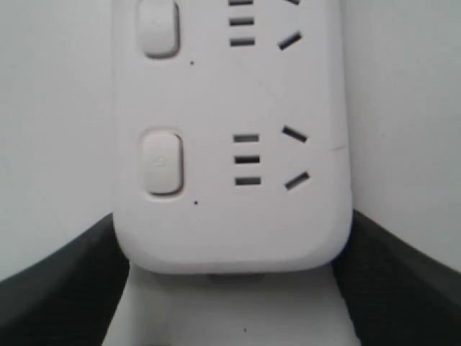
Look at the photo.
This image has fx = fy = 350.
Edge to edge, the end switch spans one centimetre.
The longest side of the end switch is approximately two centimetres.
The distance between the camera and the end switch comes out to ten centimetres.
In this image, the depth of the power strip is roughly ten centimetres.
